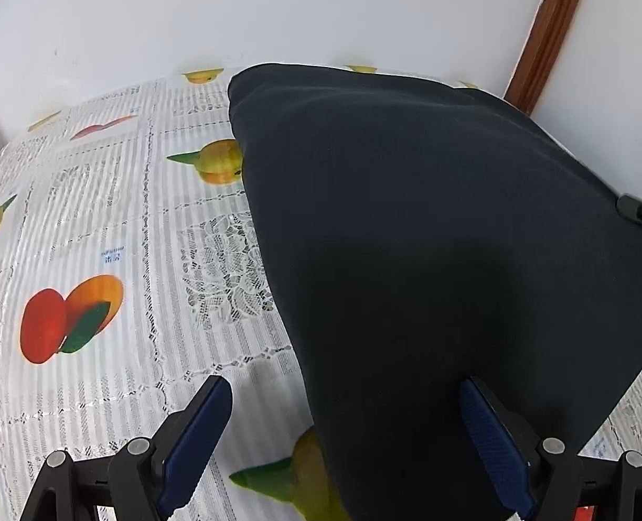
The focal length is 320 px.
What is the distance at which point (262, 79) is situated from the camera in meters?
0.241

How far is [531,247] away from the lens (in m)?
0.136

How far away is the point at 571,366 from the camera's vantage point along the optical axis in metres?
0.104

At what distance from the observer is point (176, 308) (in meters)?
0.159

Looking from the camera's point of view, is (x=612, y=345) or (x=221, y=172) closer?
(x=612, y=345)

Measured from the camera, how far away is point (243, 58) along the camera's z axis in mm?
405

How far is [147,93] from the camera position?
0.337 meters

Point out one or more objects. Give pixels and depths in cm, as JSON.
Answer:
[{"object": "fruit-print tablecloth", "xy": [87, 253], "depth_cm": 17.4}]

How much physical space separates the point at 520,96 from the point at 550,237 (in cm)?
66.7

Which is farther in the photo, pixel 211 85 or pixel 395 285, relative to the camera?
pixel 211 85

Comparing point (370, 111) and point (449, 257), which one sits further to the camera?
point (370, 111)

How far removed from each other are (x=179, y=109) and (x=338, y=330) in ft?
1.040

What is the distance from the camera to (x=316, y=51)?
43.3 cm

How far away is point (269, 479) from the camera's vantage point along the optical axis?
11.2 centimetres

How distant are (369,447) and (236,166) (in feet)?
0.716

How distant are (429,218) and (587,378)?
0.352 ft

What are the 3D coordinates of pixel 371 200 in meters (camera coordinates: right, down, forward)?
(0.023, -0.028, 0.144)

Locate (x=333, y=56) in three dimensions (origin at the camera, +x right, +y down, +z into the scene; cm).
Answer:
(1.5, -33.4, 44.9)
